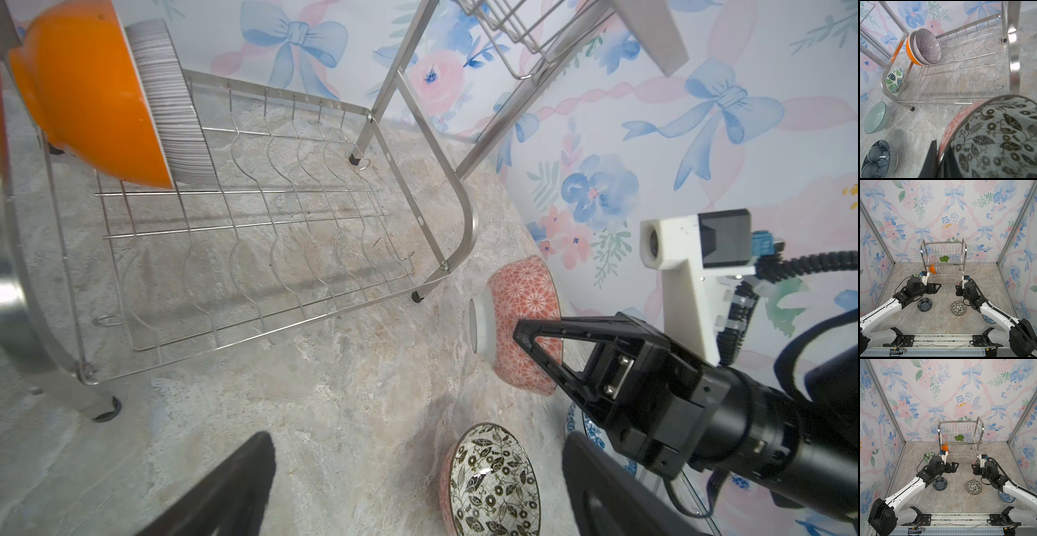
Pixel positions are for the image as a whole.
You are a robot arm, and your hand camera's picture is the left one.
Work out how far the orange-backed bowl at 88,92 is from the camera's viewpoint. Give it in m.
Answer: 0.180 metres
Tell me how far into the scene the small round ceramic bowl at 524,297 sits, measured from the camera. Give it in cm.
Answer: 23.5 centimetres
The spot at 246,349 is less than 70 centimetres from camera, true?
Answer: yep
